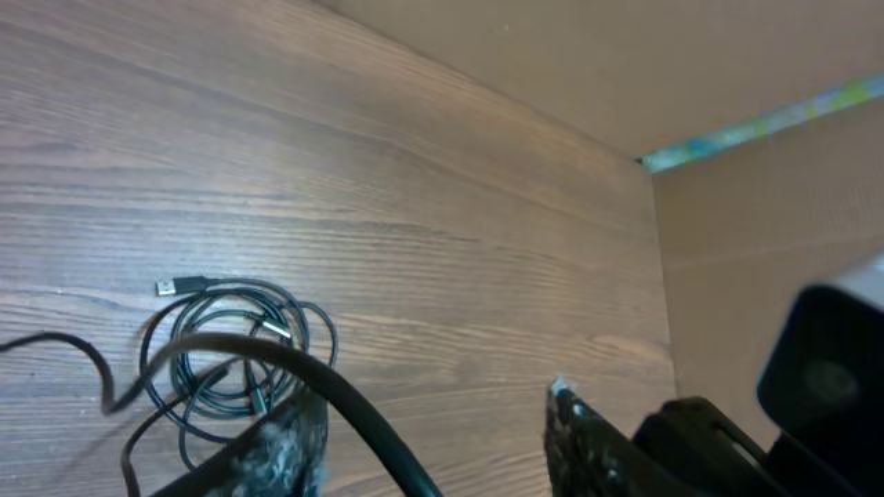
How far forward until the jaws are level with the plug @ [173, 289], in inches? 10.6 in.
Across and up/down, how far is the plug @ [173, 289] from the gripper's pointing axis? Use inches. Left 9.4 in and down 5.3 in.
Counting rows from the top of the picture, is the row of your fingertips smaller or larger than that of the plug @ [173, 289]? Larger.
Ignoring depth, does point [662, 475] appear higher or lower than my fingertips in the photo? Lower.
